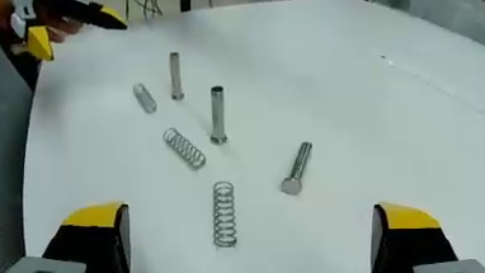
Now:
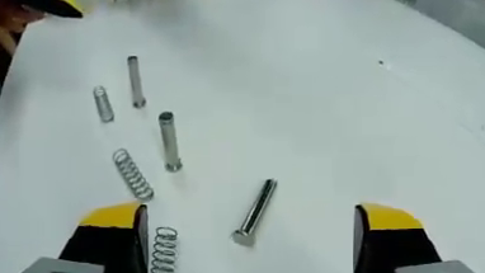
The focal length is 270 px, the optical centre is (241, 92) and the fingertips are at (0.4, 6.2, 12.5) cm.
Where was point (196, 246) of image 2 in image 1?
[250, 197]
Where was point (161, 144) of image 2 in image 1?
[209, 120]
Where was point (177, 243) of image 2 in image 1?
[234, 195]
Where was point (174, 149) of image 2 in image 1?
[221, 123]
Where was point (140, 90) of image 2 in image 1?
[179, 85]
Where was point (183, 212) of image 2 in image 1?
[234, 172]
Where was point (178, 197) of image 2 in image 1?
[227, 161]
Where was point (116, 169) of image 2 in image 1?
[166, 146]
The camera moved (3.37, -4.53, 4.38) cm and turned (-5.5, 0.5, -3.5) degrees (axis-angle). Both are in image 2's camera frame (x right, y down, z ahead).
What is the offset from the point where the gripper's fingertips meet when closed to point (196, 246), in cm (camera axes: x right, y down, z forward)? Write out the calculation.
In image 1: (250, 197)
Lens distortion: too large to triangulate
Estimated depth ≈ 16.7 cm
Right of the camera ≈ -3.2 cm
Down from the camera ≈ 11.0 cm
Offset = (right, down, depth) − fingertips = (-3.2, 11.0, 16.7) − (0.4, 6.2, 12.5) = (-3.6, 4.8, 4.2) cm
Would the fingertips close on that exact spot? no
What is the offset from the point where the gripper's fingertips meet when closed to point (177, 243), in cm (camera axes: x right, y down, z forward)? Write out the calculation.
In image 1: (234, 195)
Lens distortion: too large to triangulate
Estimated depth ≈ 16.8 cm
Right of the camera ≈ -4.6 cm
Down from the camera ≈ 10.8 cm
Offset = (right, down, depth) − fingertips = (-4.6, 10.8, 16.8) − (0.4, 6.2, 12.5) = (-5.0, 4.6, 4.3) cm
Would the fingertips close on that exact spot? no
